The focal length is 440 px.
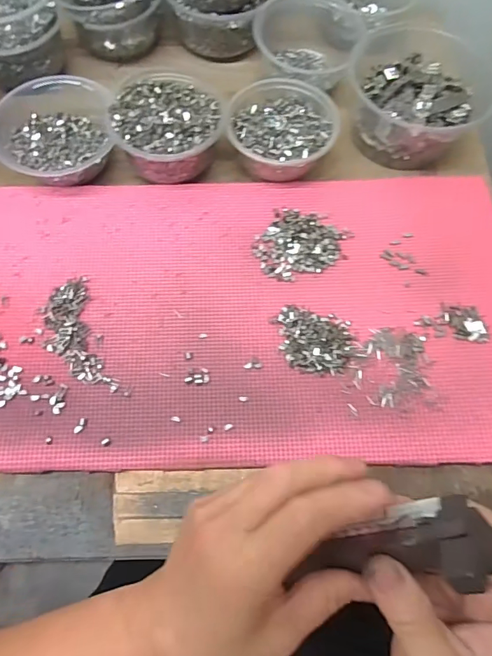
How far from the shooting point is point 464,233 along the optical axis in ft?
1.407

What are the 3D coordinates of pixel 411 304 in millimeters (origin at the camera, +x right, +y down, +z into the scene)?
(143, -20, 394)

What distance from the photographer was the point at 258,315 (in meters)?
0.381

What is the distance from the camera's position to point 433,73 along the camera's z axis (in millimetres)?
449

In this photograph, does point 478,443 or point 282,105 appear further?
point 282,105

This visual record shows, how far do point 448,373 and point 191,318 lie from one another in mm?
215

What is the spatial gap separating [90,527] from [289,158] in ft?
1.167

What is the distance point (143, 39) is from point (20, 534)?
1.711ft

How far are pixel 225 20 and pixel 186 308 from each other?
1.084ft

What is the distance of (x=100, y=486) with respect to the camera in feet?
1.078

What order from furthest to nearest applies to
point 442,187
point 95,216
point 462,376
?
point 442,187 → point 95,216 → point 462,376

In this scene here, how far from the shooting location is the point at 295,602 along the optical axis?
0.710 feet

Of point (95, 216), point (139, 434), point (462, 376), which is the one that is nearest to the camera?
point (139, 434)

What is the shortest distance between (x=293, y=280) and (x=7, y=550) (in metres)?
0.312

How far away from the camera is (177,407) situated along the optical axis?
343mm

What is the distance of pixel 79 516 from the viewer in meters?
0.318

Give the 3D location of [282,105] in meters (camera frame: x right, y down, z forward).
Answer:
(0.035, -0.224, 0.450)

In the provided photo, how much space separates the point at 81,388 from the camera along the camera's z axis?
13.42 inches

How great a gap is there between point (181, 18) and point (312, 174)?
236 millimetres

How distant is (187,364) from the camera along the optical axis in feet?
1.174

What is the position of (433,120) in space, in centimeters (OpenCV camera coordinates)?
(17.8, -19.9, 43.9)

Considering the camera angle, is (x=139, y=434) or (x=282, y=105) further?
(x=282, y=105)
